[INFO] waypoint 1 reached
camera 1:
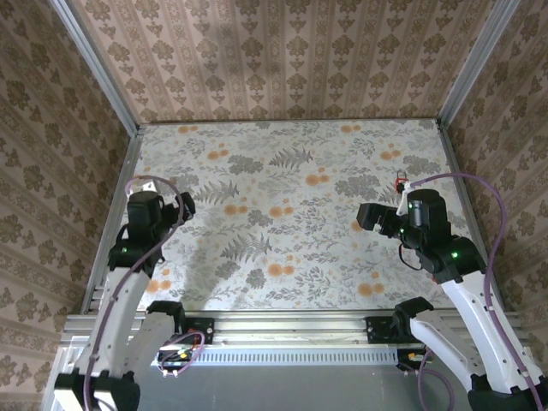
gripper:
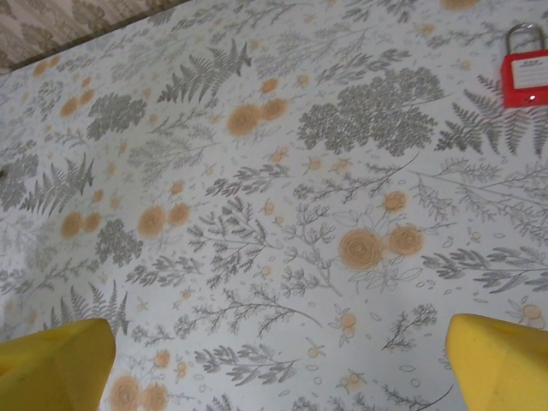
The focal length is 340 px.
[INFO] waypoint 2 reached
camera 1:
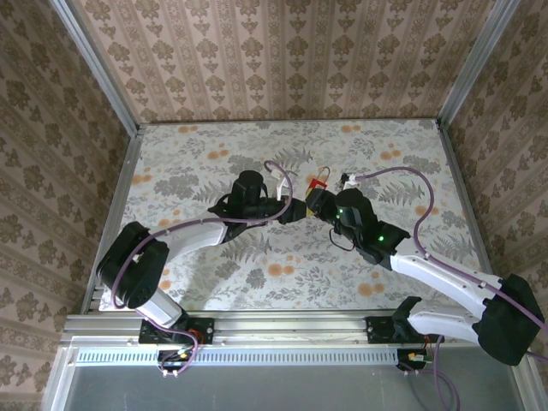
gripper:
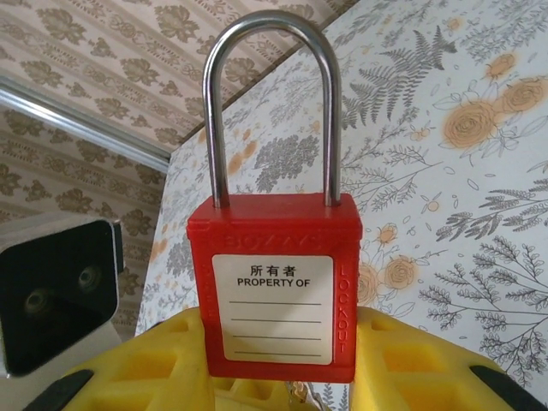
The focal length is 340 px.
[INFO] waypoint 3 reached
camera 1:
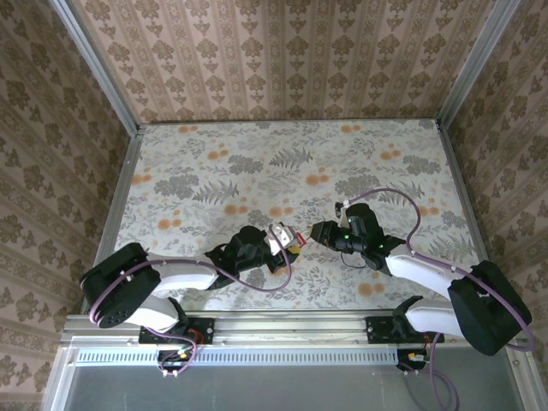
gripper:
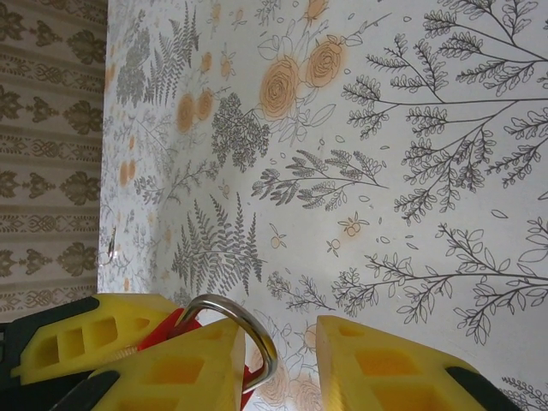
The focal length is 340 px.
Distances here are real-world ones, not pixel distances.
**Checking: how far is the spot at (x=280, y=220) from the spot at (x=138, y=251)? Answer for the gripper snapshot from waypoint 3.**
About 289 millimetres, straight-line.

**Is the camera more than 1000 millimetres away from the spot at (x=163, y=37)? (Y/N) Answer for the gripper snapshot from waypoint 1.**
N.

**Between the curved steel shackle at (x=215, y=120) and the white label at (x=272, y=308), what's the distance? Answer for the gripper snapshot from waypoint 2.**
Somewhere around 46 millimetres.

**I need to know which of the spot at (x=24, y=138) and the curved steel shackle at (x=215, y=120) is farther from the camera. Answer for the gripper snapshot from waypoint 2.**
The spot at (x=24, y=138) is the more distant one.

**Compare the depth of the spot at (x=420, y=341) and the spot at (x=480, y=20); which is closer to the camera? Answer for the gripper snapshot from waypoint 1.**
The spot at (x=420, y=341) is in front.

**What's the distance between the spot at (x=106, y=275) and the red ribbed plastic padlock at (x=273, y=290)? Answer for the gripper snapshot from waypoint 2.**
Around 76 millimetres, point to point.

